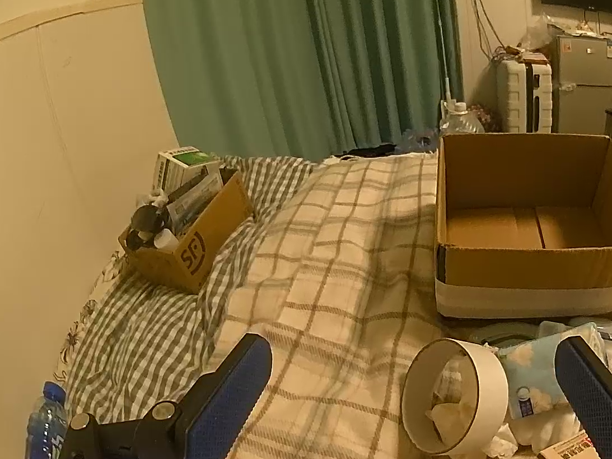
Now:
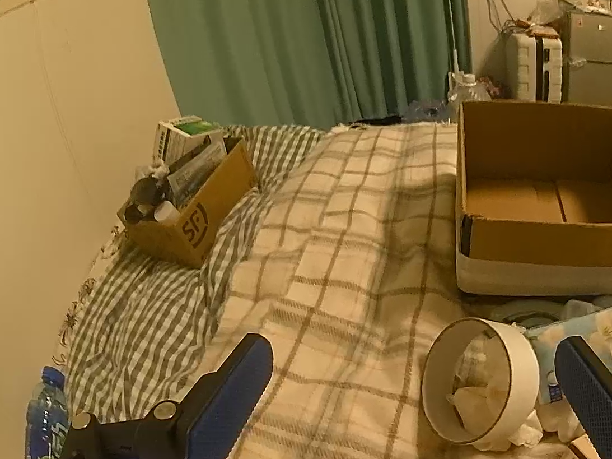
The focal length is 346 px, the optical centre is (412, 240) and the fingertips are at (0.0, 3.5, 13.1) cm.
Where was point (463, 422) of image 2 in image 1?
[441, 436]
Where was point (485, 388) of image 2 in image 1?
[458, 404]
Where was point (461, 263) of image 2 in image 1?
[439, 289]
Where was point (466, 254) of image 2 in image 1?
[442, 280]
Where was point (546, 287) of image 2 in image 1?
[522, 310]
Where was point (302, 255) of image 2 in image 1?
[293, 283]
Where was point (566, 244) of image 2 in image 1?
[538, 269]
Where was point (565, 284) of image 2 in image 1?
[541, 307]
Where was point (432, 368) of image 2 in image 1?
[411, 386]
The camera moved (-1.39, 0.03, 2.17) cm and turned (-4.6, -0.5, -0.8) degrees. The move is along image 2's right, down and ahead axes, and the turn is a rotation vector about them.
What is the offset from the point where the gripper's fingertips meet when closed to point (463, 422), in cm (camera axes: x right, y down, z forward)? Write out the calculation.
In image 1: (441, 436)
Lens distortion: too large to triangulate
Depth by eye ≈ 21.5 cm
Right of the camera ≈ 3.6 cm
Down from the camera ≈ 12.7 cm
Offset = (right, down, depth) − fingertips = (3.6, 12.7, 21.5) − (0.0, 3.5, 13.1) = (3.6, 9.2, 8.4) cm
Between the fingers? no
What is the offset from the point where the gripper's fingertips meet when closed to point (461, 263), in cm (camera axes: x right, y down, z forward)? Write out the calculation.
In image 1: (439, 289)
Lens distortion: small
Without the rotation = (439, 289) rotated by (4.6, 0.5, 0.8) degrees = (441, 261)
Shift in x = 441 − 461 = -20 px
Pixels from centre = 441 − 412 = 29 px
Depth = (focal length × move right − pixels from centre × move ahead) / shift = (346 × (-1.39) − 29 × 2.17) / (-20) = (-480.94 − 62.93) / (-20) = -543.87 / (-20) = 27.2 cm
Right of the camera = (x − centre x) × depth / focal length = (461 − 412) × 27.2 / 346 = 3.9 cm
Down from the camera = (y − centre y) × depth / focal length = (263 − 240) × 27.2 / 346 = 1.8 cm
Offset = (right, down, depth) − fingertips = (3.9, 1.8, 27.2) − (0.0, 3.5, 13.1) = (3.9, -1.7, 14.1) cm
Between the fingers? no
